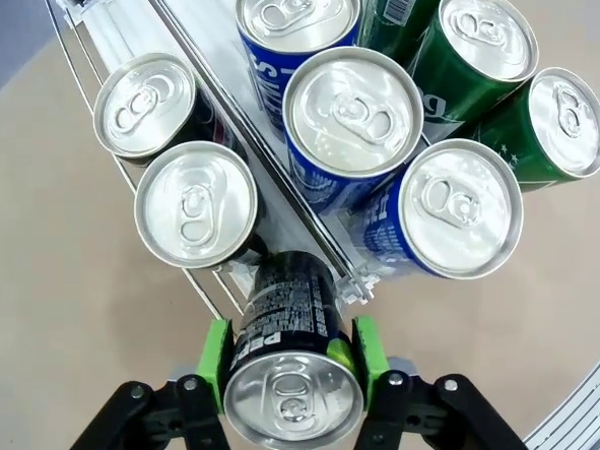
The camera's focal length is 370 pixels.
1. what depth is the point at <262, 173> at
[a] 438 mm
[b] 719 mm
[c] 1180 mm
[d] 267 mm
d
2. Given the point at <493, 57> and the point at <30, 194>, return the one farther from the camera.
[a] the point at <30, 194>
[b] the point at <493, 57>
a
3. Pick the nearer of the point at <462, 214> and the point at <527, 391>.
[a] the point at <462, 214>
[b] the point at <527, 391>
a
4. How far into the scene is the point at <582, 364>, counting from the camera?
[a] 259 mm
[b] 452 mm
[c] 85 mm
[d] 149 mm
a
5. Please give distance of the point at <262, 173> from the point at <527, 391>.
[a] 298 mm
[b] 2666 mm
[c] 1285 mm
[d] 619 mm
a
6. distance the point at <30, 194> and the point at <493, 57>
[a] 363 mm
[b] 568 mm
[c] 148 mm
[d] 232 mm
a
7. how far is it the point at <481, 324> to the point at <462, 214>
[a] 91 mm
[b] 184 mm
b
